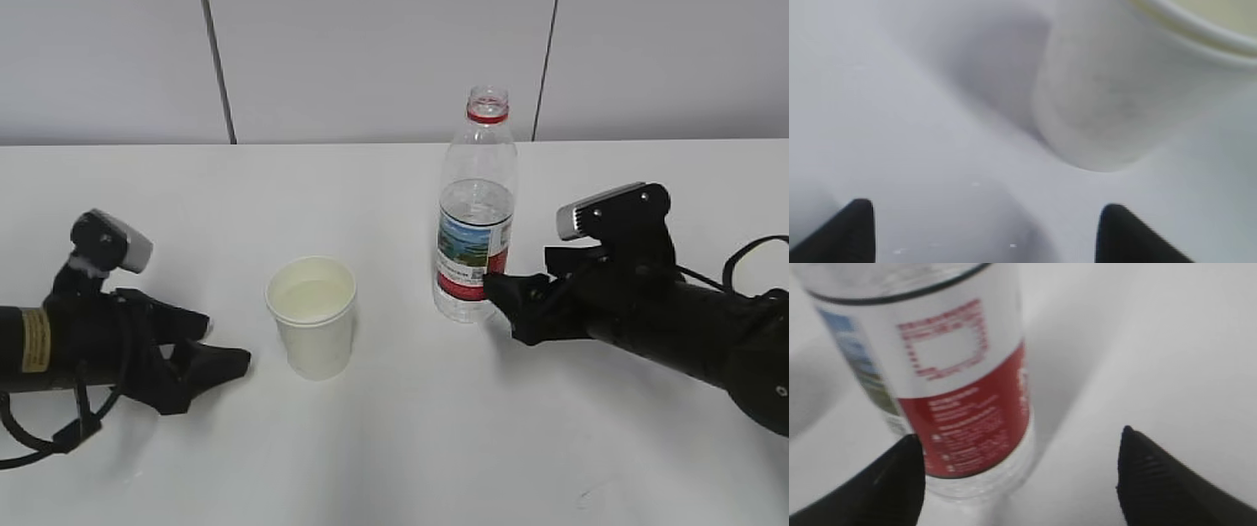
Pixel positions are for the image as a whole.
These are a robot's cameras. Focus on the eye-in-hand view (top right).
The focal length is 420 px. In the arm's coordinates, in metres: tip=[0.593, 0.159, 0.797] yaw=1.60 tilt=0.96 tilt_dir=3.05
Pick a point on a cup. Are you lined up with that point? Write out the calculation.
Cup: at (1115, 82)
Going straight down, the gripper lands at: (978, 242)
Offset right in the picture ≈ 0.032 m
Offset up in the picture ≈ 0.034 m
Picture right, in the arm's axes = (cos(yaw), sin(yaw)) = (cos(1.60), sin(1.60)) = (-0.029, 1.000)
Picture up, in the arm's axes = (-sin(yaw), cos(yaw)) = (-1.000, -0.029)
Move = offset right × picture right + offset up × picture up = 0.032 × (-0.029, 1.000) + 0.034 × (-1.000, -0.029) = (-0.035, 0.031) m
New position = tip + move = (0.593, 0.159) + (-0.035, 0.031) = (0.558, 0.190) m
Length of the move = √((-0.035)² + 0.031²) = 0.047 m
Lined up (within 0.02 m)? 0.047 ≥ 0.02, so no
